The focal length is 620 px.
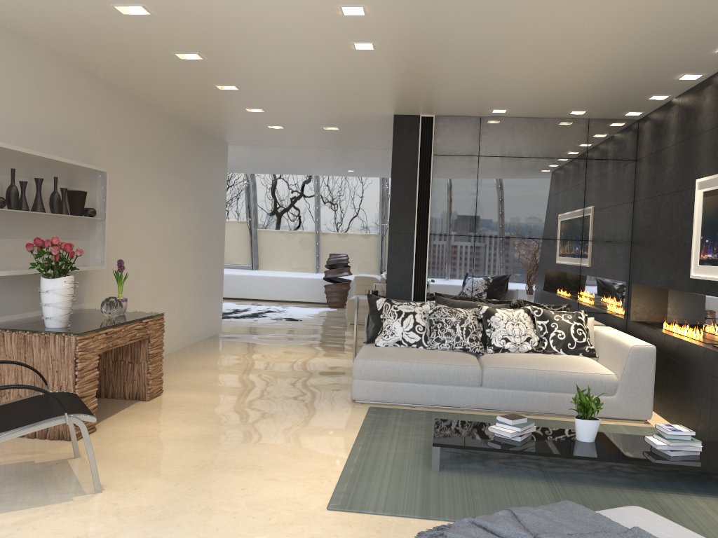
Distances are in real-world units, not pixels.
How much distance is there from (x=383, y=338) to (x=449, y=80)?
248cm

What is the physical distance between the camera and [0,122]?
4.49m

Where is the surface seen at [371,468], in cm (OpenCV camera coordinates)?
(8, 128, 397)

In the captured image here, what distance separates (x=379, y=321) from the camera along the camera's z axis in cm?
637

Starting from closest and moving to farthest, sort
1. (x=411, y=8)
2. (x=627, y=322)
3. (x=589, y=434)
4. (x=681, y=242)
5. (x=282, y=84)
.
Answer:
1. (x=411, y=8)
2. (x=589, y=434)
3. (x=681, y=242)
4. (x=282, y=84)
5. (x=627, y=322)

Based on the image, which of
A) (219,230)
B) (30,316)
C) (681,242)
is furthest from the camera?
(219,230)

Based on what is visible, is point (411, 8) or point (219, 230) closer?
point (411, 8)

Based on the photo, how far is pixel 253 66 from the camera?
206 inches

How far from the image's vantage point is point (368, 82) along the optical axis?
5577mm

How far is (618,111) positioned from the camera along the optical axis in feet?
20.6

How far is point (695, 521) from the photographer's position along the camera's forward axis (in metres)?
3.38

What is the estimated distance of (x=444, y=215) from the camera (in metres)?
6.86

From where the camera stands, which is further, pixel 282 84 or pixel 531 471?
pixel 282 84

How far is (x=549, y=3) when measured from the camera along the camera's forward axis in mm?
3659

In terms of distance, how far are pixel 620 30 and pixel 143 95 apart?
183 inches

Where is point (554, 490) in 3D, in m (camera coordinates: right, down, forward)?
(1.18, 1.33, 3.74)

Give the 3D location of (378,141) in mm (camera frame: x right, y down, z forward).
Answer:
(278, -1782, 8658)

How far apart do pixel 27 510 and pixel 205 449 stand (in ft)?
4.05

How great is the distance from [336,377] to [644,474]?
339 centimetres

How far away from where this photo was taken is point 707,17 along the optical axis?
12.3 feet

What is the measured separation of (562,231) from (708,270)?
2040mm

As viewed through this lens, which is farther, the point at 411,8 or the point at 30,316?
the point at 30,316

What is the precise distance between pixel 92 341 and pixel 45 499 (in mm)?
1310
